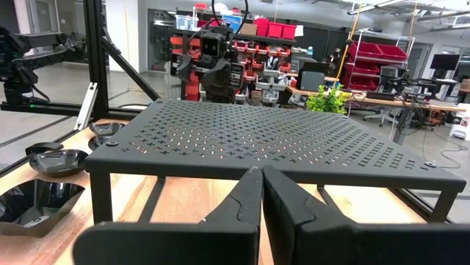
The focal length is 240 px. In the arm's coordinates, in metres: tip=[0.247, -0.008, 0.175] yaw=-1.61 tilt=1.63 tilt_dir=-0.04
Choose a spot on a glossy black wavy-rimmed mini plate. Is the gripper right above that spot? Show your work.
Glossy black wavy-rimmed mini plate: pixel (40, 201)
Spot straight below the gripper: (249, 243)
Error right in the picture ~ -0.273 m
Error up in the picture ~ 0.190 m
Picture right, in the arm's axes = (cos(yaw), sin(yaw)) = (cos(-1.61), sin(-1.61)) = (-0.039, -0.999)
Picture up, in the arm's axes = (-sin(yaw), cos(yaw)) = (0.999, -0.039)
Move = error right * picture right + error up * picture up = -0.273 * (-0.039, -0.999) + 0.190 * (0.999, -0.039) = (0.200, 0.265) m
New position = tip + move = (0.247, -0.008) + (0.200, 0.265) = (0.447, 0.257) m
Distance to move = sqrt(0.200**2 + 0.265**2) = 0.332 m
Lined up (within 0.02 m)? 0.332 >= 0.02, so no
